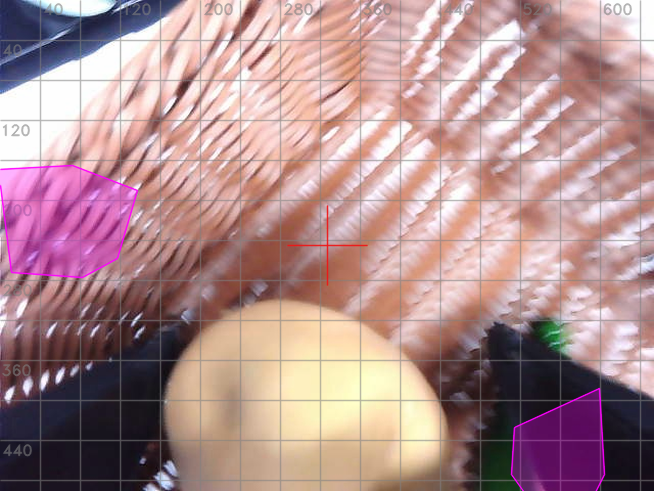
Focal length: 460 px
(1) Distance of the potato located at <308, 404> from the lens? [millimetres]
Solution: 97 mm
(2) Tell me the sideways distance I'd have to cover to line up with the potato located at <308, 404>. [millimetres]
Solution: 6 mm to the left
